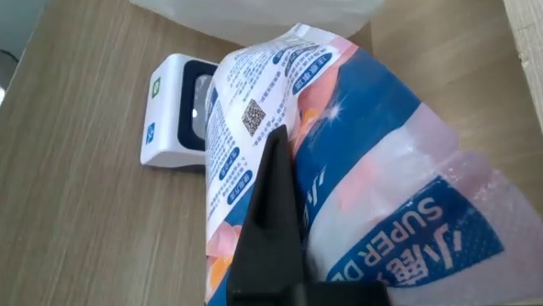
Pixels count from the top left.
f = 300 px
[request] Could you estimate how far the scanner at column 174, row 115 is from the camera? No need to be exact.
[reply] 24 centimetres or so.
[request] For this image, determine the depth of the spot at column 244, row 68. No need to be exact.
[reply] I'd estimate 16 centimetres.
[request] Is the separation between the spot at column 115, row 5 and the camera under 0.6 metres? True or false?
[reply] true
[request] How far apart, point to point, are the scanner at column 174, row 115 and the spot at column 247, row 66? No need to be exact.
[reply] Somewhere around 11 centimetres.
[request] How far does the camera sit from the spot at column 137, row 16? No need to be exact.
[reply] Maybe 28 centimetres.
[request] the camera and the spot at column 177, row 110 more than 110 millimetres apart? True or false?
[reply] true
